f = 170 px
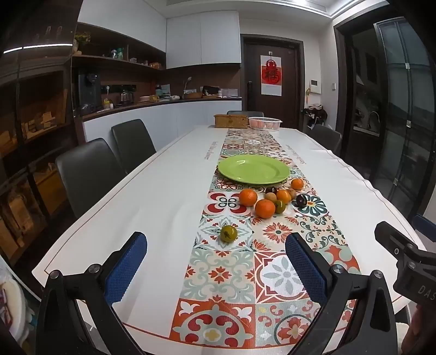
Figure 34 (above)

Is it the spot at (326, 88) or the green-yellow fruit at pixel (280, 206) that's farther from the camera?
The spot at (326, 88)
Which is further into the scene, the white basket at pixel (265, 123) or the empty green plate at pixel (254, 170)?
The white basket
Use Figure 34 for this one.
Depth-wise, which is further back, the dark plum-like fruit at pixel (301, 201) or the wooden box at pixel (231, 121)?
The wooden box
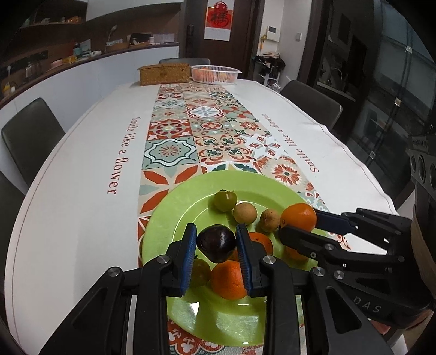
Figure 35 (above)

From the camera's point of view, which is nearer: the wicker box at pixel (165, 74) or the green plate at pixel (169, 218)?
The green plate
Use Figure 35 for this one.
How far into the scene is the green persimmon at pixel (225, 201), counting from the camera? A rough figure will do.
20 cm
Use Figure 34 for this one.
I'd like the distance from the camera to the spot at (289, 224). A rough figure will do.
30 cm
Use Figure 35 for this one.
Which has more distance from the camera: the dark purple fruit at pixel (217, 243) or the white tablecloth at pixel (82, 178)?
The white tablecloth
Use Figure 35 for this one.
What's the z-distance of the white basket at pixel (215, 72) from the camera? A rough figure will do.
68 cm
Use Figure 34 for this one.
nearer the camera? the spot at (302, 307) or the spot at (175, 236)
The spot at (302, 307)
